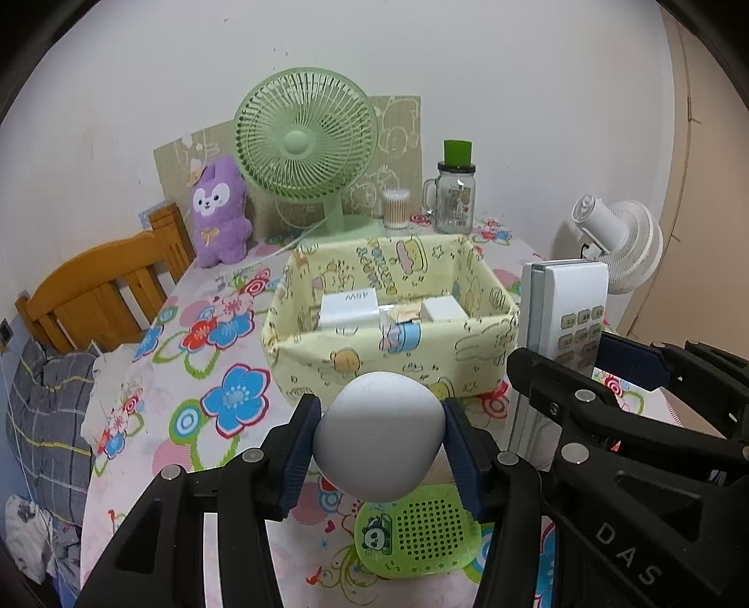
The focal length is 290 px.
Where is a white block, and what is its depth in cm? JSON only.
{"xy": [443, 307], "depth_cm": 30.1}
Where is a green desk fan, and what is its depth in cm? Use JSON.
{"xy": [305, 127], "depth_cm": 30.5}
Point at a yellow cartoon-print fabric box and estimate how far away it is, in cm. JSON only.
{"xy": [453, 358], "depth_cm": 21.6}
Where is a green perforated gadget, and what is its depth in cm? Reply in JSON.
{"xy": [425, 532], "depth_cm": 16.7}
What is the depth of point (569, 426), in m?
0.06
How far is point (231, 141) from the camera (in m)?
0.33
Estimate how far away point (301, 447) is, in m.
0.09
